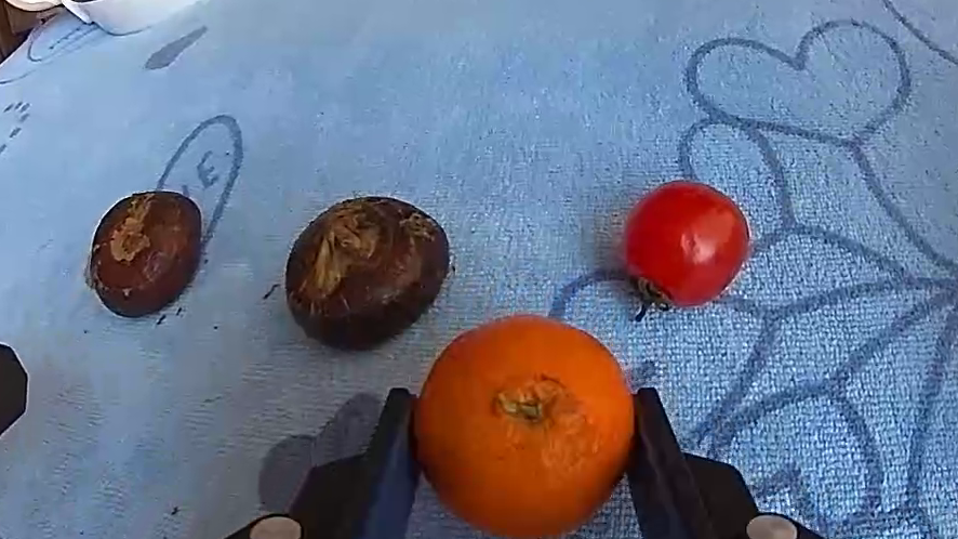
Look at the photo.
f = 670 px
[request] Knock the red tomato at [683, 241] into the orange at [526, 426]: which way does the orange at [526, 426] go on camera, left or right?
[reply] left
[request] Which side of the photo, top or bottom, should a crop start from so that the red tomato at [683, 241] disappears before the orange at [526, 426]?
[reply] top
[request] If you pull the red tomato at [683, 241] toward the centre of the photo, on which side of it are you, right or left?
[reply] left
